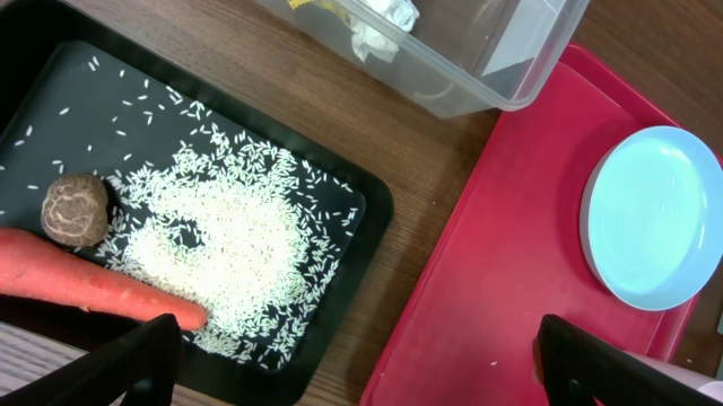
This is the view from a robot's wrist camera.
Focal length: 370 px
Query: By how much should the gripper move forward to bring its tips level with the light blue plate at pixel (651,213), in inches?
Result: 10.6 inches
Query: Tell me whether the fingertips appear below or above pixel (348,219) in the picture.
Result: Below
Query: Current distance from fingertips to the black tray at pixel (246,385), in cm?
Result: 23.2 centimeters
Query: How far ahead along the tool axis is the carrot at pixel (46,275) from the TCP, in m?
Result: 0.111 meters
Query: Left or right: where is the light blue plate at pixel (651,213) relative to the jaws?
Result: Right
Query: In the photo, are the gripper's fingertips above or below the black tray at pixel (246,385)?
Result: Above
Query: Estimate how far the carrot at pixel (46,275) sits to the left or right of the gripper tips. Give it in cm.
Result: Left: 19.5 centimeters
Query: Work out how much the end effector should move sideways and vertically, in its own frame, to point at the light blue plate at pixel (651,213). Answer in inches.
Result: Right: 12.0 inches, down: 4.1 inches
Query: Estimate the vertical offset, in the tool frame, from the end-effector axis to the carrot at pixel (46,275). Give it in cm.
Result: Down: 6.7 centimeters
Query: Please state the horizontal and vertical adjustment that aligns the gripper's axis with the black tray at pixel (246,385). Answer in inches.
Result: Left: 3.5 inches, down: 7.0 inches
